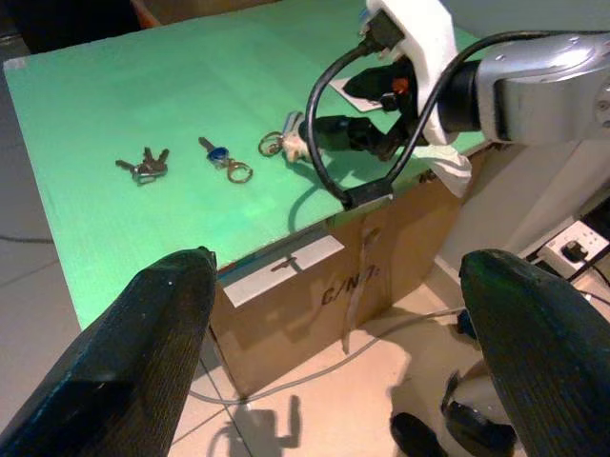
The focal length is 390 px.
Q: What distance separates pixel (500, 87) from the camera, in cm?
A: Roughly 21.7 cm
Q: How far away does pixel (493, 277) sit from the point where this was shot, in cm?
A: Roughly 8.5 cm
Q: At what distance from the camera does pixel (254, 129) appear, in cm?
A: Roughly 39.3 cm
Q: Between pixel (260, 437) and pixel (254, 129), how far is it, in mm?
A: Roughly 641 mm
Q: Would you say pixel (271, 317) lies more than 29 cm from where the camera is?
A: Yes
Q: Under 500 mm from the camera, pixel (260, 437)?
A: No
